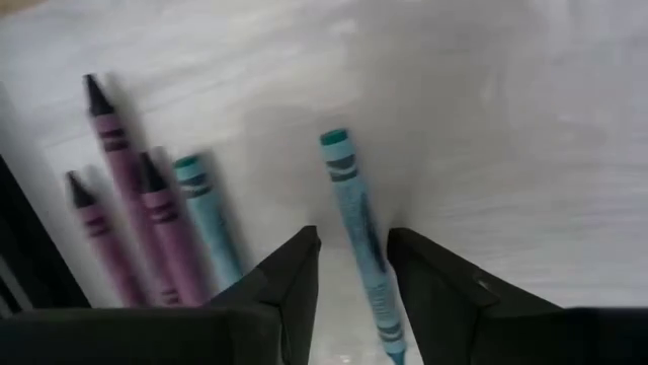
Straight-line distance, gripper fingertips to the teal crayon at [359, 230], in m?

I estimate 0.005 m.

